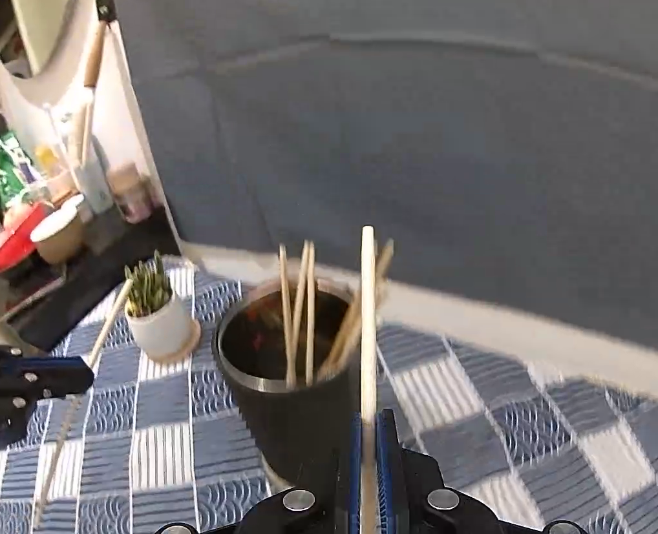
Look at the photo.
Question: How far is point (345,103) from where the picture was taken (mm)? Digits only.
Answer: 409

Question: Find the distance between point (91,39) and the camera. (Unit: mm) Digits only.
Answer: 495

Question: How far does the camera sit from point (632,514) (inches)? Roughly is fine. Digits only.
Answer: 9

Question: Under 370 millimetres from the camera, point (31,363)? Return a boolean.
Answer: True

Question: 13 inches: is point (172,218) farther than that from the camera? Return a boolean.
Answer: True

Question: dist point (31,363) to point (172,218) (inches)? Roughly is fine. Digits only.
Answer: 22

